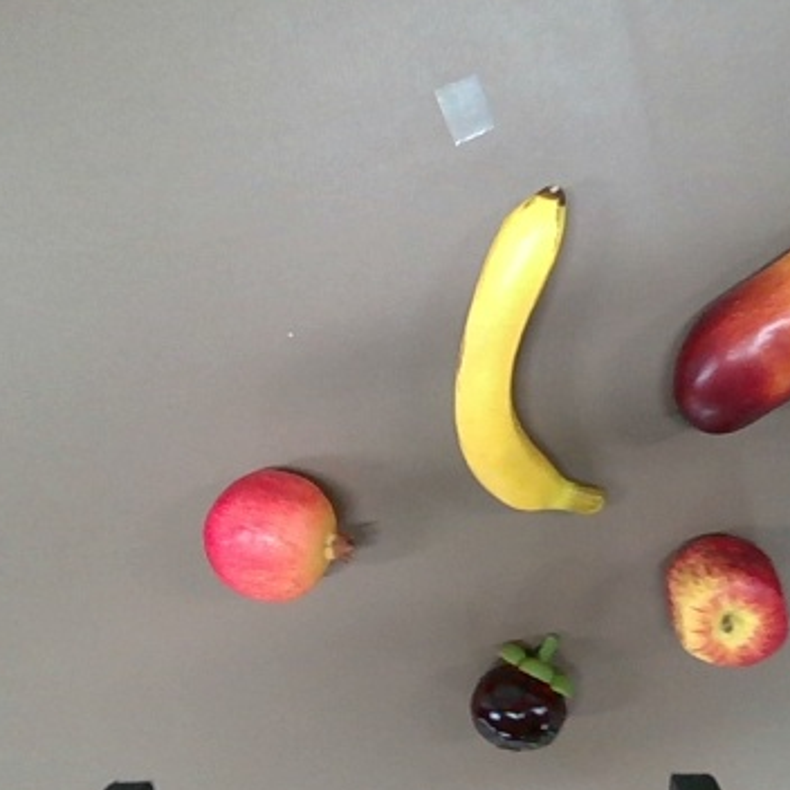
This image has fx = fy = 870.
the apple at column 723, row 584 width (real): 6.3 cm
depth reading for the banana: 50.2 cm
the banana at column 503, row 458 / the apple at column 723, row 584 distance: 14.2 cm
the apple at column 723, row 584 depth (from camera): 48.3 cm
